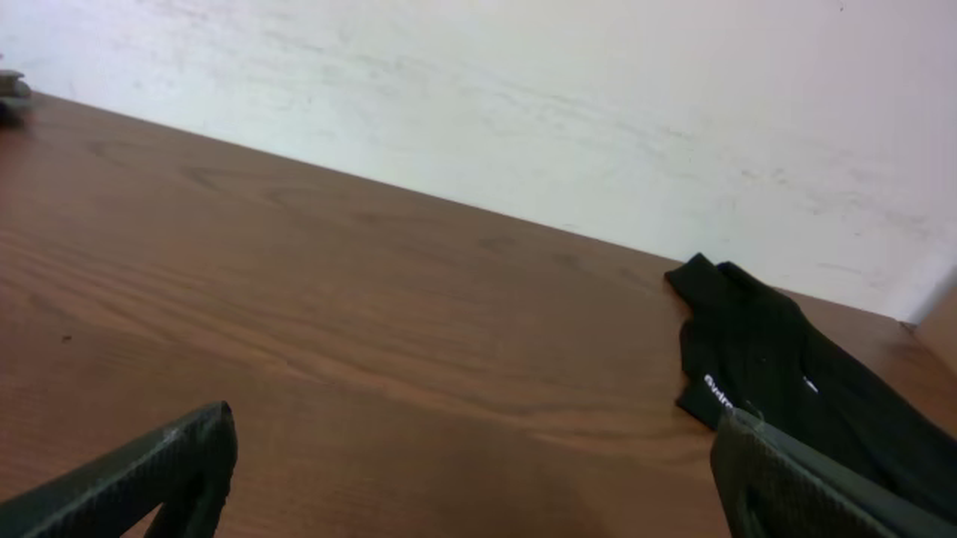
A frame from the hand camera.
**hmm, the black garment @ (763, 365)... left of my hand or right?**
right

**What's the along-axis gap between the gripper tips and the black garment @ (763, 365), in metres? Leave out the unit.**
0.296

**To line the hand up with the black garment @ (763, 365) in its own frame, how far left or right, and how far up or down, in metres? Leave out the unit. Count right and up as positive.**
(0.264, -0.196)

